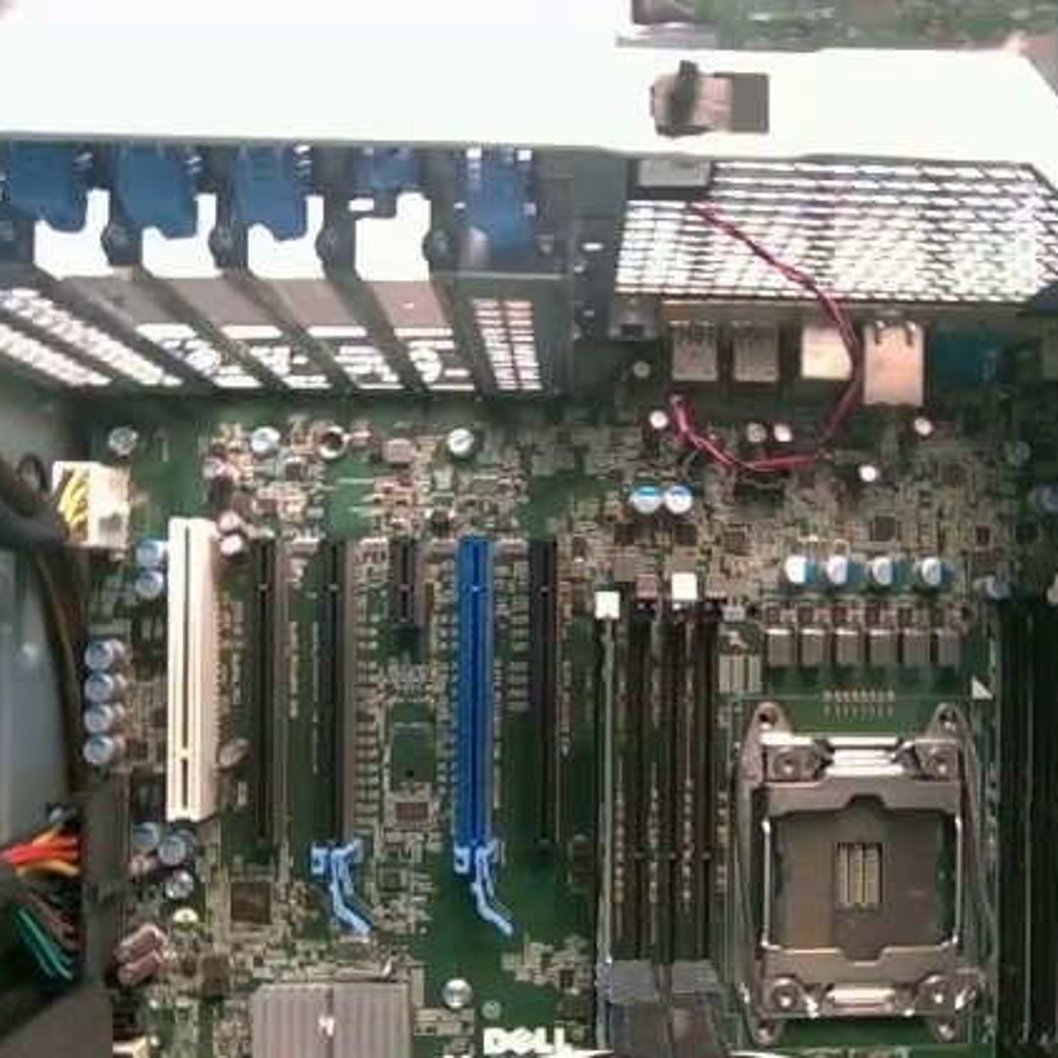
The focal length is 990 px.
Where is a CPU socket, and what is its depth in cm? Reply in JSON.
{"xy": [856, 826], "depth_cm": 30.1}
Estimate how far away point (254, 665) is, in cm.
28.8
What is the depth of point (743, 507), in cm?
30.4
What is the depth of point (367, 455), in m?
0.300
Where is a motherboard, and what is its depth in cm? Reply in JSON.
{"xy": [517, 720], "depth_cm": 30.0}
